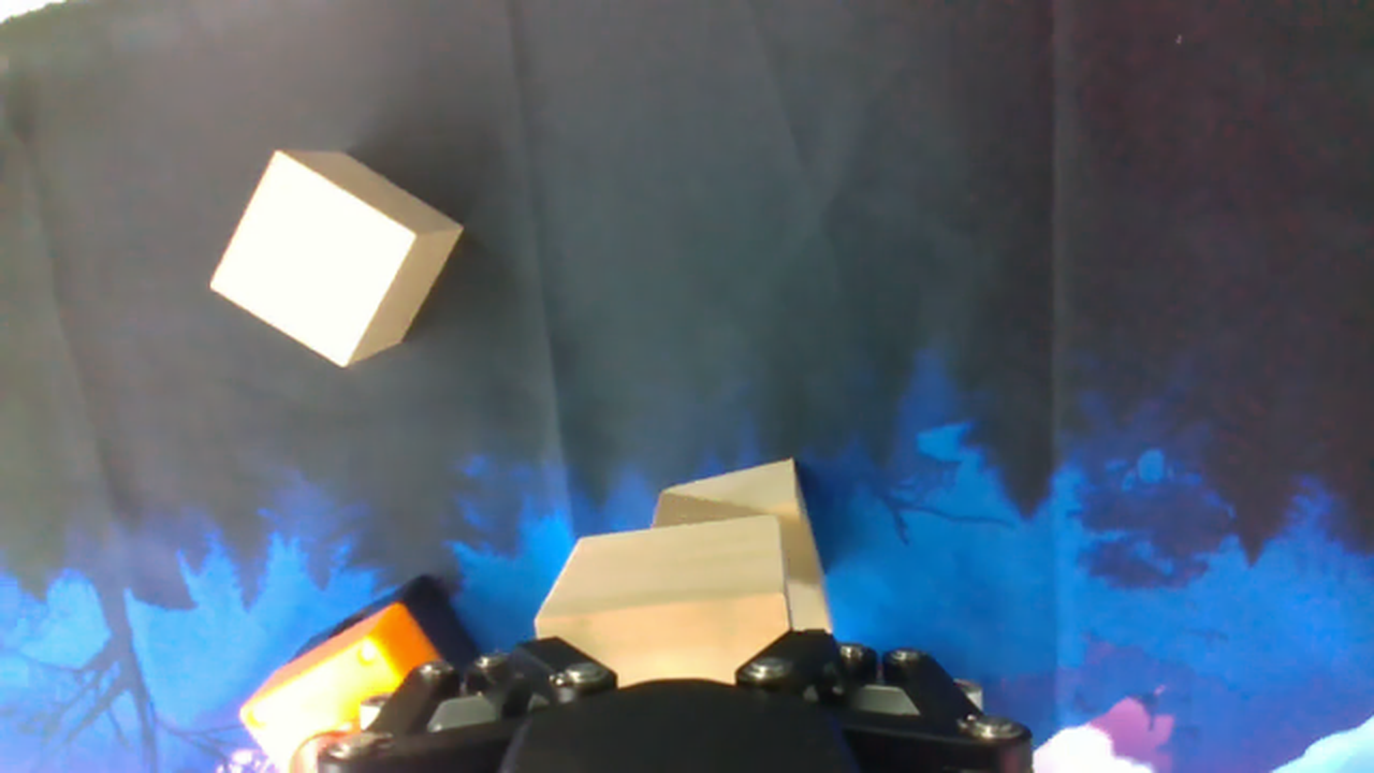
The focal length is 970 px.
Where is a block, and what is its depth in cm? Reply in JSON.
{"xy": [340, 245], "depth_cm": 36.6}
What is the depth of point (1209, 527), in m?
0.425
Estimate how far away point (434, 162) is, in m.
0.415
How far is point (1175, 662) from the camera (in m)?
0.439
